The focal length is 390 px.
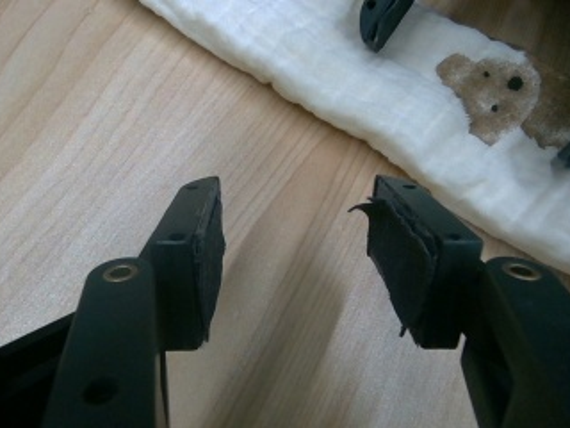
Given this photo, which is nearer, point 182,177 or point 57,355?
point 57,355

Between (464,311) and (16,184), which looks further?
(16,184)

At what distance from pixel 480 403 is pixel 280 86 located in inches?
4.48

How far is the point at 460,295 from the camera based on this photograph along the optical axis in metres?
0.07

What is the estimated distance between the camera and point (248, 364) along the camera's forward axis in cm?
10.6

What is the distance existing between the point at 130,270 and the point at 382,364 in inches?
3.04

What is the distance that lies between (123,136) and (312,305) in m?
0.08

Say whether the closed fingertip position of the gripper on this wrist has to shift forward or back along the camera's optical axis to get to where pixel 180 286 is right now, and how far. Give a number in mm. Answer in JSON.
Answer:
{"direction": "back", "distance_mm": 39}

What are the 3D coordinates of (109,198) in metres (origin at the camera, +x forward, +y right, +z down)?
(0.119, -0.056, -0.005)

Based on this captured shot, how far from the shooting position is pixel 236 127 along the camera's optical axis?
0.448 ft

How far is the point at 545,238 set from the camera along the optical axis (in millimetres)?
126

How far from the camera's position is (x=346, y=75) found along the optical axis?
13.9cm

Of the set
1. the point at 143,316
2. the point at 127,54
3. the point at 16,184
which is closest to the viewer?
the point at 143,316

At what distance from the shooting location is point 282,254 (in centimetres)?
12.1

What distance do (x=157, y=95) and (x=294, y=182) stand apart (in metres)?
0.06

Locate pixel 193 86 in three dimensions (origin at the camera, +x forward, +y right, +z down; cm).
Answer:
(14.2, -3.4, -4.7)

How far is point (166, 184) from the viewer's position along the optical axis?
0.12 m

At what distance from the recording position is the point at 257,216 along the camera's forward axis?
0.12 metres

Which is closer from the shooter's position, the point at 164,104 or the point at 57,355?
the point at 57,355

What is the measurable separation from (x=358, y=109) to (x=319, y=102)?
0.55 inches

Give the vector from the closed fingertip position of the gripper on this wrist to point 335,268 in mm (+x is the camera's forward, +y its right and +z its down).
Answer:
(8, 10, 10)

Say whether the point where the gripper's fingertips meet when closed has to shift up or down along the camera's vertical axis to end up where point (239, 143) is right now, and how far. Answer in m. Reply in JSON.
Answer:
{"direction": "up", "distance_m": 0.031}

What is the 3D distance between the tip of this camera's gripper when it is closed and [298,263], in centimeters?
1.1

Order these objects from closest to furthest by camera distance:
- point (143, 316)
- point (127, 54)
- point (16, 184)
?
point (143, 316), point (16, 184), point (127, 54)

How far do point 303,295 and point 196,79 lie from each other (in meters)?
0.09

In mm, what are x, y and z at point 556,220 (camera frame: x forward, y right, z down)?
(126, 86, 2)

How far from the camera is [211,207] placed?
0.284ft
